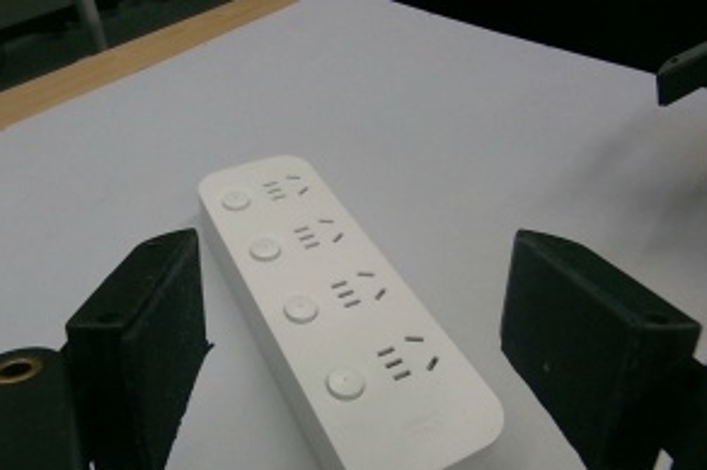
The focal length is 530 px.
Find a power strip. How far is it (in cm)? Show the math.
Pixel: (345, 328)
Opposite edges: (293, 416), (447, 335)
Span in pixels = √((447 - 293)² + (416 - 335)²) = 174 px
Real span ≈ 7.4 cm
Distance from the camera = focal length × real span / span in pixels = 530 × 7.4 / 174 = 22.5 cm
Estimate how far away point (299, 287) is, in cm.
24.4
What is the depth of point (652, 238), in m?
0.311
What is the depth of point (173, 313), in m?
0.089
